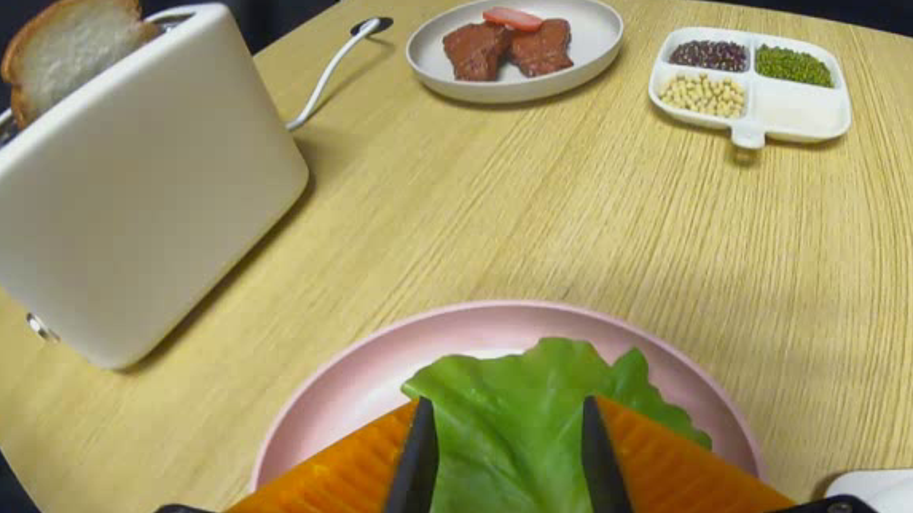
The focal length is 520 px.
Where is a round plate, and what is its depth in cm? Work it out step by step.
Position in the image: (598, 23)
Edge pixels: (409, 61), (622, 34)
Apparent size = sqrt((622 - 409)**2 + (61 - 34)**2) = 215 px
Physical size ~ 19.9 cm
Depth = focal length * physical size / apparent size = 520 * 19.9 / 215 = 48.1 cm
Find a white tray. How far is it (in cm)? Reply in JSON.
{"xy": [795, 110], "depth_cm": 32.6}
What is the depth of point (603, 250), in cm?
28.5
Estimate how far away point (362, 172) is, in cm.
37.3
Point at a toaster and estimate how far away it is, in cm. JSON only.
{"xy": [109, 206], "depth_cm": 21.3}
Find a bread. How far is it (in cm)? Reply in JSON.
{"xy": [88, 31], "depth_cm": 19.0}
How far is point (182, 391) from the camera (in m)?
0.241
